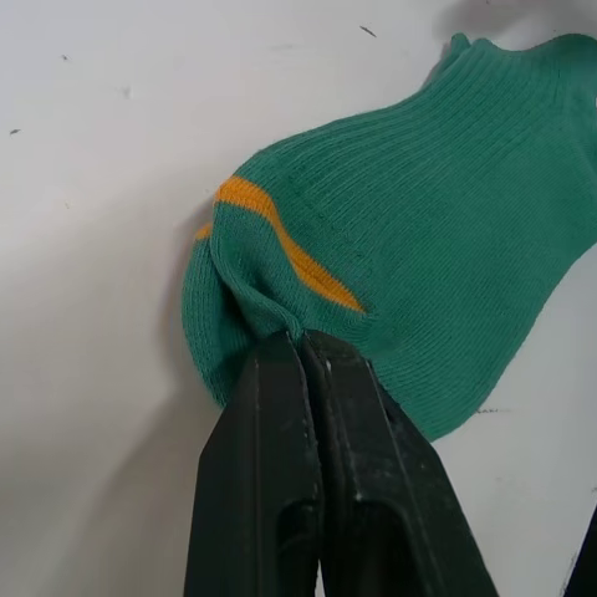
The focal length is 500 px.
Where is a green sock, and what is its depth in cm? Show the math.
Location: (414, 229)
Opposite edges: (346, 118), (498, 376)
Apparent span = sqrt((498 - 346)**2 + (376 - 118)**2) = 299 px
True span ~ 8.0 cm
Depth = focal length * true span / apparent span = 500 * 8.0 / 299 = 13.4 cm
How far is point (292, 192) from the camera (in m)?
0.112
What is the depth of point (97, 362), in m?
0.098
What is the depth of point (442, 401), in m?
0.120
